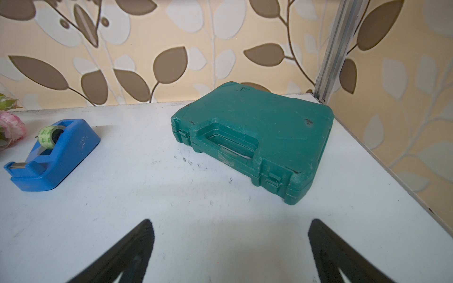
The blue tape dispenser lies roughly 312 mm from the fingertips.
Only counting the approach direction, the green case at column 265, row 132 is forward of the fingertip plane by 155 mm.
Relative to my fingers, the green case is on my right.
